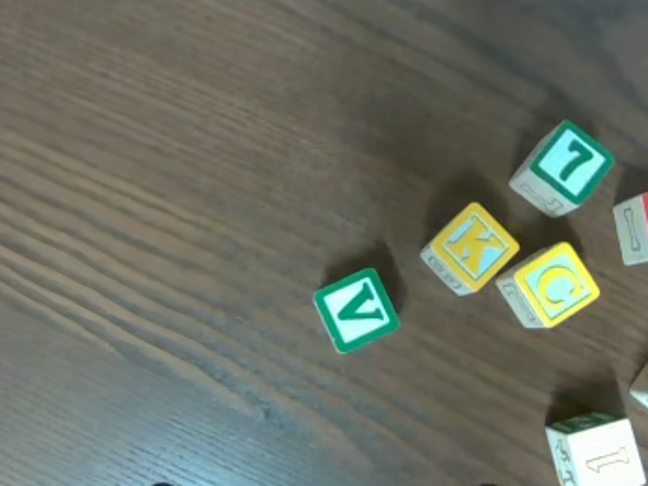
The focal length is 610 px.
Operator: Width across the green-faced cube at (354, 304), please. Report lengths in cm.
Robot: about 3.0cm
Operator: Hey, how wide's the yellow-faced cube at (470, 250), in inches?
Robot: about 1.3in
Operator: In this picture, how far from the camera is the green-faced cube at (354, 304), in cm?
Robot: about 26.9cm
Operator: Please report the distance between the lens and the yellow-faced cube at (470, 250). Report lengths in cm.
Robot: about 27.1cm
